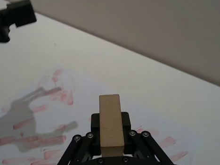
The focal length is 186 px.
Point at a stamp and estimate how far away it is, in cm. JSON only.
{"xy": [110, 122], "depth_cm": 14.7}
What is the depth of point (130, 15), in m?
0.385
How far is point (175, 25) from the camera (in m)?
0.336
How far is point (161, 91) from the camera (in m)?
0.333
